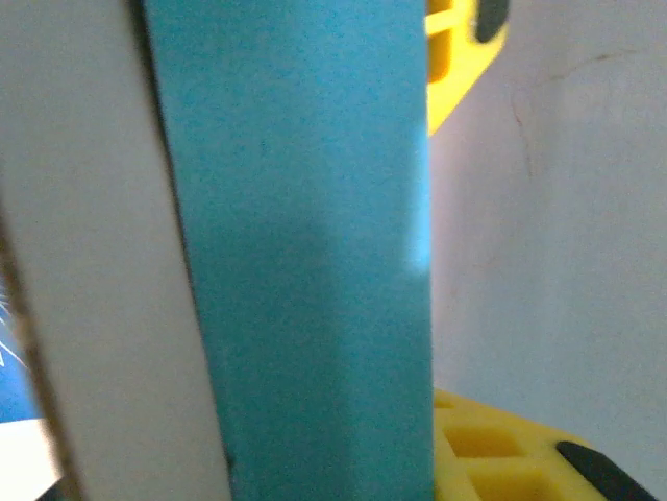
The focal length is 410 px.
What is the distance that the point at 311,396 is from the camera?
5.1 cm

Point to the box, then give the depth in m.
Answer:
[313,261], 0.047 m

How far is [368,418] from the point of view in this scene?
0.05 metres

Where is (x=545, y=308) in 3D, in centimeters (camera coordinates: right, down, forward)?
(7.8, 2.2, 15.1)

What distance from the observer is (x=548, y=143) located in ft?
0.50

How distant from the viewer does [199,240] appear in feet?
0.15

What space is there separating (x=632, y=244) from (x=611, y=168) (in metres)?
0.03

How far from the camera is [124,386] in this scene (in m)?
0.04

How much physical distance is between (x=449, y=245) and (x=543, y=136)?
6.4cm

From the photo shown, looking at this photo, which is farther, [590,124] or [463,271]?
[463,271]

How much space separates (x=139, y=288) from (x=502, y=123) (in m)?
0.17

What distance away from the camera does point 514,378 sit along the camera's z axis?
16.2 cm

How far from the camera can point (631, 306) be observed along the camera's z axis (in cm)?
12.5

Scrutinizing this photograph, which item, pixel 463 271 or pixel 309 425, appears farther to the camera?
pixel 463 271

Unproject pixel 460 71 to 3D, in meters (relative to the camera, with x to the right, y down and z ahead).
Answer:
(0.025, -0.035, 0.080)

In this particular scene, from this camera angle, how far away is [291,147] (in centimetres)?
4.5

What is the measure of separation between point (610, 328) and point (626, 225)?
0.108 ft

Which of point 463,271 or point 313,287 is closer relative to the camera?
point 313,287
